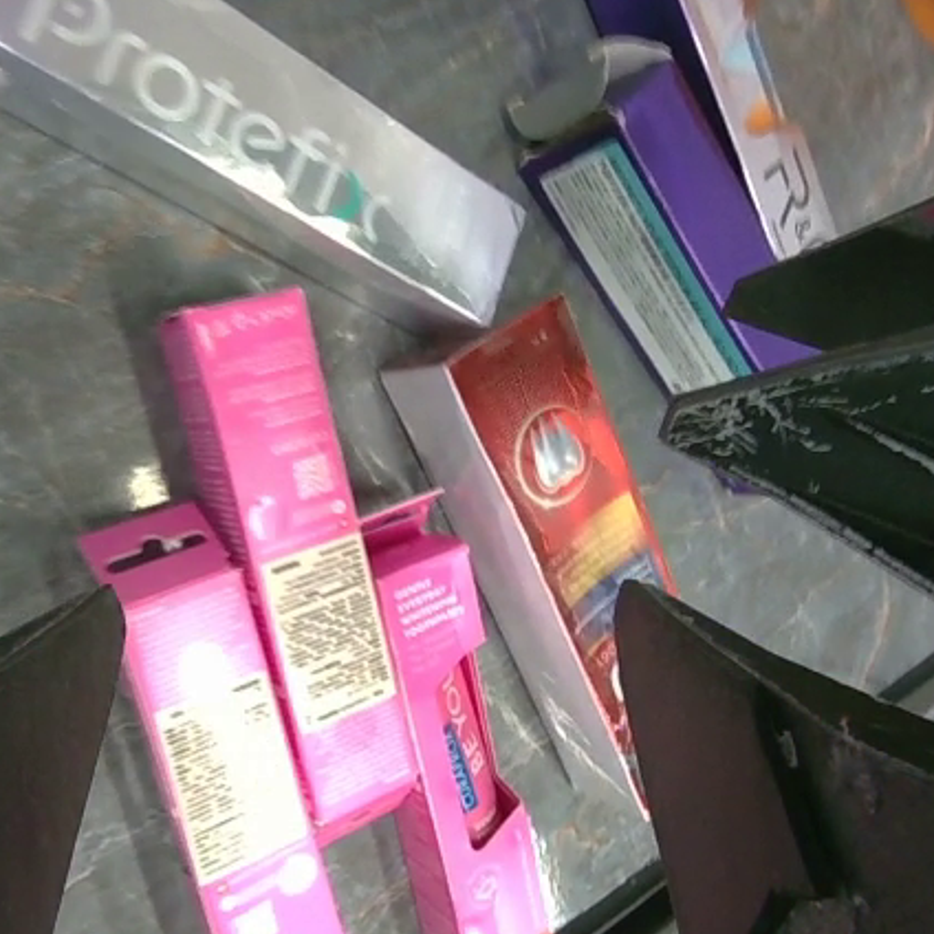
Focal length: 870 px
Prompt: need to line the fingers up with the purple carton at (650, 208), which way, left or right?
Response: Right, judging by the image.

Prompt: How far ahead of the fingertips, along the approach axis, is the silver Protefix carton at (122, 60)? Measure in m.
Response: About 0.143 m.

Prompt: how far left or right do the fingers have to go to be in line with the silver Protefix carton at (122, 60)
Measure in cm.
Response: Probably 6.3 cm left.

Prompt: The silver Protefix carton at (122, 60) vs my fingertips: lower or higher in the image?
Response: The silver Protefix carton at (122, 60) is higher in the image.

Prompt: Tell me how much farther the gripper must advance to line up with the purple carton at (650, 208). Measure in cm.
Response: 19.8 cm more.

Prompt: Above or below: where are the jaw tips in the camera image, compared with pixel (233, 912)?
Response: The jaw tips appear above pixel (233, 912) in the camera image.

